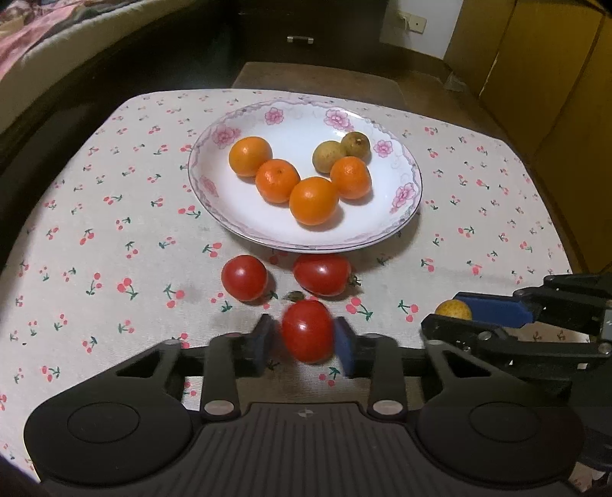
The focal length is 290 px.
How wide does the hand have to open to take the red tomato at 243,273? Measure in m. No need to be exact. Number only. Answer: 0.03
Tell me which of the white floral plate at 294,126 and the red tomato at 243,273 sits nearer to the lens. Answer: red tomato
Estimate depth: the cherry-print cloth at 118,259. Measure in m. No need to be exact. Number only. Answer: 0.18
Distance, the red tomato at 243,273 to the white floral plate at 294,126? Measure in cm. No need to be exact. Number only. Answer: 17
